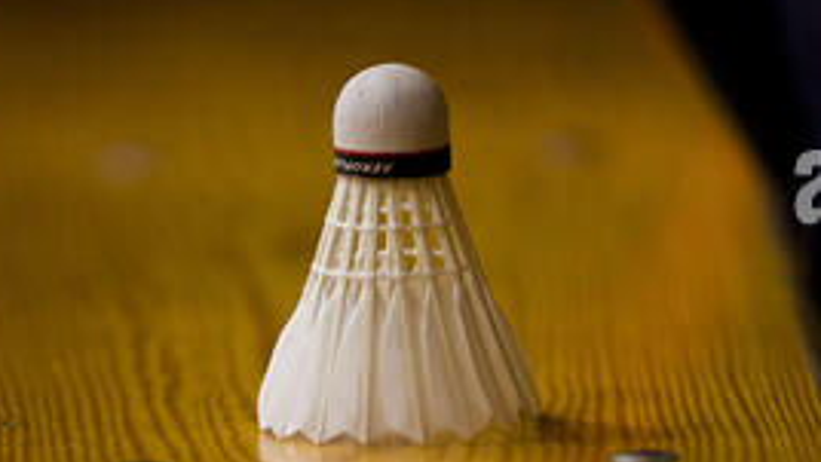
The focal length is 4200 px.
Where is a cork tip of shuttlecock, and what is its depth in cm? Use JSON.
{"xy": [390, 111], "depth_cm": 96.9}
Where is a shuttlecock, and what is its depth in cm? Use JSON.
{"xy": [393, 289], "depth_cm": 97.2}
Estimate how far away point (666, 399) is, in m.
1.054
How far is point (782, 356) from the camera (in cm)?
109.5
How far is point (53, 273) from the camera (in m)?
1.215
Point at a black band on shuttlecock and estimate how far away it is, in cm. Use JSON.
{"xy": [393, 163], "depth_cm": 97.3}
